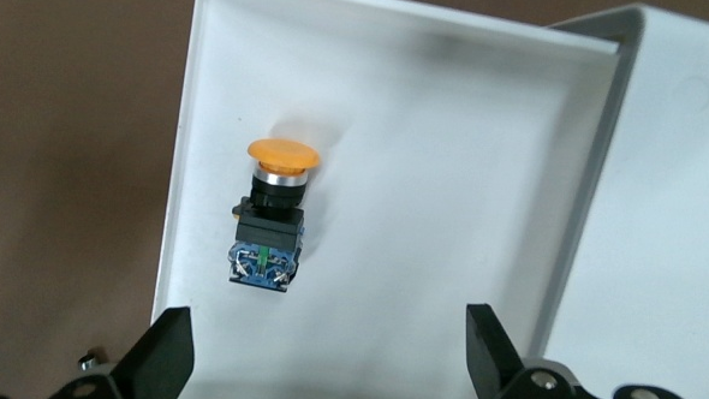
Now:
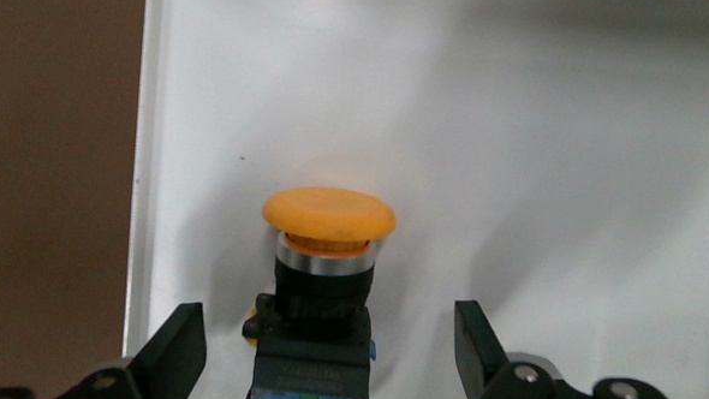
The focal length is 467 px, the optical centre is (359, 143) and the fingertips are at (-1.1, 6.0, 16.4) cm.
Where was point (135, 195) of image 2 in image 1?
[178, 134]
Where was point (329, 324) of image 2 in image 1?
[277, 211]
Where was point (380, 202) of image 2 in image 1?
[312, 150]
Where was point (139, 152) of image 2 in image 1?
[182, 110]
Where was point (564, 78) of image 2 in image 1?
[432, 91]
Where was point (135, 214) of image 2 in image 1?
[177, 145]
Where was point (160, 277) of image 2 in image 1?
[188, 183]
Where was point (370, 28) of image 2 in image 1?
[326, 54]
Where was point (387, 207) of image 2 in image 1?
[316, 153]
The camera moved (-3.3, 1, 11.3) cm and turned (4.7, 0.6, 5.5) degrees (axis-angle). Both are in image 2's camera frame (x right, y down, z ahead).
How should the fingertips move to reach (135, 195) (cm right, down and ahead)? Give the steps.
Match in image 1: (178, 134)
Lens distortion: small
Corrected for the turn = (178, 134) rotated by (-4.7, -0.6, -5.5) degrees = (174, 190)
Parallax in x = 174 - 135 = 39 px
Pixels from centre = 174 - 359 = -185 px
Depth = (focal length * move right - pixels from centre * move ahead) / parallax = (467 * (-3.3) - (-185) * 11.3) / 39 = (-1541.1 - (-2090.5)) / 39 = 549.4 / 39 = 14.1 cm
Right of the camera = (x - centre x) * depth / focal length = (135 - 359) * 14.1 / 467 = -6.8 cm
Down from the camera = (y - centre y) * depth / focal length = (195 - 143) * 14.1 / 467 = 1.6 cm
Offset = (right, down, depth) - fingertips = (-6.8, 1.6, 14.1) - (-1.1, 6.0, 16.4) = (-5.7, -4.4, -2.3) cm
Would the fingertips close on that exact spot? no
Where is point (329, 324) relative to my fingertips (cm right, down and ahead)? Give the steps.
Match in image 1: (277, 211)
Lens distortion: small
Corrected for the turn = (277, 211) rotated by (-4.7, -0.6, -5.5) degrees = (279, 259)
Parallax in y = 259 - 324 = -65 px
Pixels from centre = 259 - 143 = 116 px
Depth = (focal length * move down - pixels from centre * move ahead) / parallax = (467 * 1 - 116 * 11.3) / (-65) = (467 - 1310.8) / (-65) = -843.8 / (-65) = 13.0 cm
Right of the camera = (x - centre x) * depth / focal length = (329 - 359) * 13.0 / 467 = -0.8 cm
Down from the camera = (y - centre y) * depth / focal length = (324 - 143) * 13.0 / 467 = 5.0 cm
Offset = (right, down, depth) - fingertips = (-0.8, 5.0, 13.0) - (-1.1, 6.0, 16.4) = (0.3, -1.0, -3.4) cm
Would the fingertips close on that exact spot? maybe
